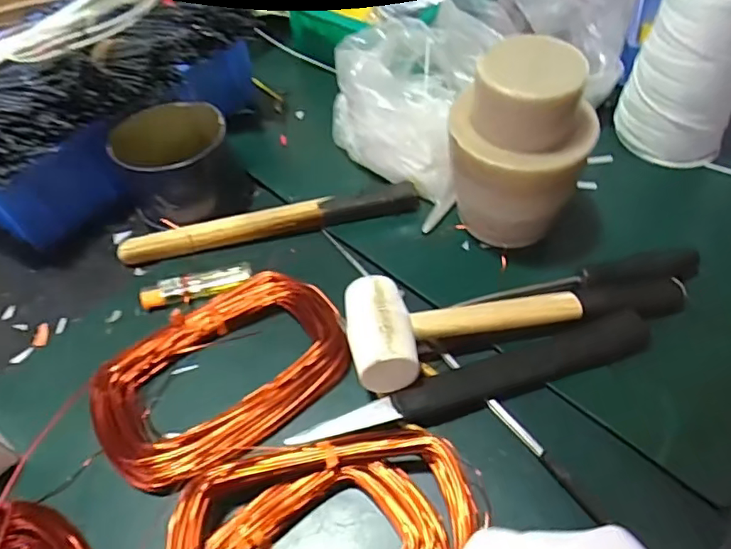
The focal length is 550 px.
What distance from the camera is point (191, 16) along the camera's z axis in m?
0.514

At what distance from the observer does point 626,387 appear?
0.388 metres

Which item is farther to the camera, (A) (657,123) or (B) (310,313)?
(A) (657,123)

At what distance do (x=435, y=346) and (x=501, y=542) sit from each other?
0.191 metres

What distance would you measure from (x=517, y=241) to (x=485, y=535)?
0.269 m

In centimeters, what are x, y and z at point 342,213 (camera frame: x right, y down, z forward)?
(-1.9, -5.4, 49.4)

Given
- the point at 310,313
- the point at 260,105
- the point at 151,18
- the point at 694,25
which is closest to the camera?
the point at 310,313

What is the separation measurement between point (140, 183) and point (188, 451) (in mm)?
265

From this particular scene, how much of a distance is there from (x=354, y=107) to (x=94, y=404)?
318mm

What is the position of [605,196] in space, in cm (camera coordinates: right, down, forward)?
(26.0, -8.4, 57.7)

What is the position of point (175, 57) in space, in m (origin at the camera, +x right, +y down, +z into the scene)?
(-0.155, -0.178, 0.467)

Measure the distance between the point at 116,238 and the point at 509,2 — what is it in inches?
19.24

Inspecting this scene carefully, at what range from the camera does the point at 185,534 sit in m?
0.323

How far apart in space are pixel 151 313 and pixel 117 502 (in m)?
0.146

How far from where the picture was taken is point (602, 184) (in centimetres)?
58.2

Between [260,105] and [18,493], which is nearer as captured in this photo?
[18,493]

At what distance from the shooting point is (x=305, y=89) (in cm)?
70.7

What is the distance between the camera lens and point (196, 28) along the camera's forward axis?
51.5 cm

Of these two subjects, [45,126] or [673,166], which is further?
[673,166]

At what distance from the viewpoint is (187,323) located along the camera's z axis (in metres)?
0.427

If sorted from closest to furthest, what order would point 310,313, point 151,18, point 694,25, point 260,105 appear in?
point 310,313 → point 694,25 → point 151,18 → point 260,105

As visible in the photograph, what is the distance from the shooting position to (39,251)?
1.673 ft

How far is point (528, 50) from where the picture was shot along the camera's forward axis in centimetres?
37.9
